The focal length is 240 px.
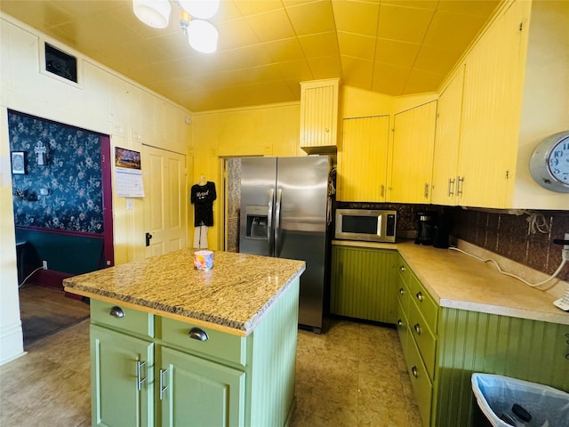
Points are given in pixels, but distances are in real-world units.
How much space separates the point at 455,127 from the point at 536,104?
2.50 ft

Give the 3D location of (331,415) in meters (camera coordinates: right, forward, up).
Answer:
(0.30, 1.50, -1.29)

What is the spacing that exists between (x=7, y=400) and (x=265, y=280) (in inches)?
76.4

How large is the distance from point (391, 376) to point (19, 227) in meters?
5.23

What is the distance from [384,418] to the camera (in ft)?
4.89

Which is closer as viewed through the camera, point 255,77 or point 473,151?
point 473,151

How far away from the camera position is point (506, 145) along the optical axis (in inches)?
45.5

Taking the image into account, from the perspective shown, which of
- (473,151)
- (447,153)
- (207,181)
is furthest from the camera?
(207,181)

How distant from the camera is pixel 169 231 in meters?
3.25

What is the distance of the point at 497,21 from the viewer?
1.25m

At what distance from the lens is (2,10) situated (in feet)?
5.61

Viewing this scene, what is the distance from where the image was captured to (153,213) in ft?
9.87

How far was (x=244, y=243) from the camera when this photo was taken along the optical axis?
2.59 m

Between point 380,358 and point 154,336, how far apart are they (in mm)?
1886

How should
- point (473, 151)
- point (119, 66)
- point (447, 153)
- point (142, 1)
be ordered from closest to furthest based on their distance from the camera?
point (142, 1) → point (473, 151) → point (447, 153) → point (119, 66)

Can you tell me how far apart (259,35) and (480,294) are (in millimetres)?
2301

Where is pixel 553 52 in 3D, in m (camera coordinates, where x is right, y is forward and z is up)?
(1.17, 1.02, 0.70)

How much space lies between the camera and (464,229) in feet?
7.55

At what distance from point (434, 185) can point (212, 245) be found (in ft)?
9.63

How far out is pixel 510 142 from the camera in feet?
3.68

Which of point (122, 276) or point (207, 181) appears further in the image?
point (207, 181)

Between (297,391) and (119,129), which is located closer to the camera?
(297,391)

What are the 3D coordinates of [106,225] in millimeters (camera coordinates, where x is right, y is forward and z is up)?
(-1956, 2584, -132)
